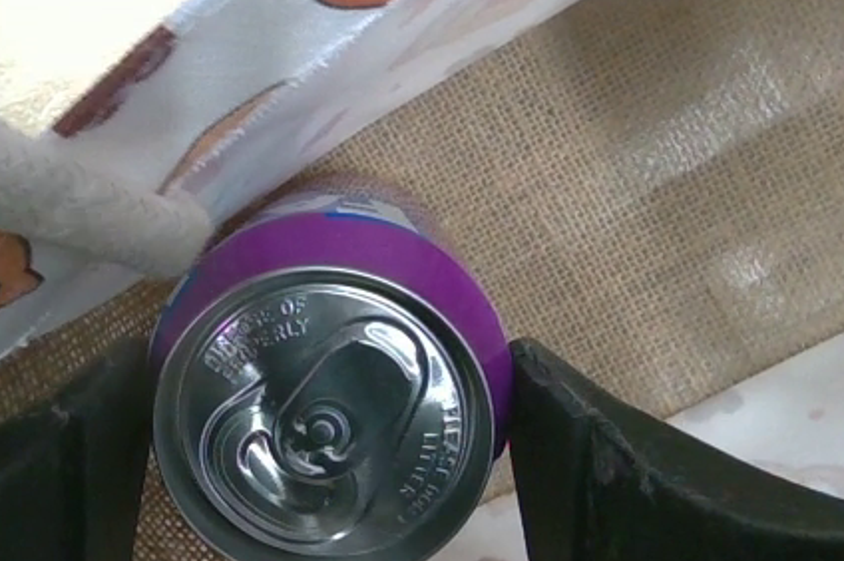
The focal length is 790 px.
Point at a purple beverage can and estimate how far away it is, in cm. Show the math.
Pixel: (331, 355)
Edges: (217, 246), (439, 545)
Size in pixels = sqrt((439 - 217)^2 + (545 - 246)^2) = 372 px
Physical size ≈ 5.8 cm
Depth = focal length * physical size / size in pixels = 790 * 5.8 / 372 = 12.3 cm
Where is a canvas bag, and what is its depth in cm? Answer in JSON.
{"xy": [719, 235], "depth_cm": 22.0}
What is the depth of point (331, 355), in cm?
11.7
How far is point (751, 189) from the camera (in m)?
0.22
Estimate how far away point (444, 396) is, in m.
0.12
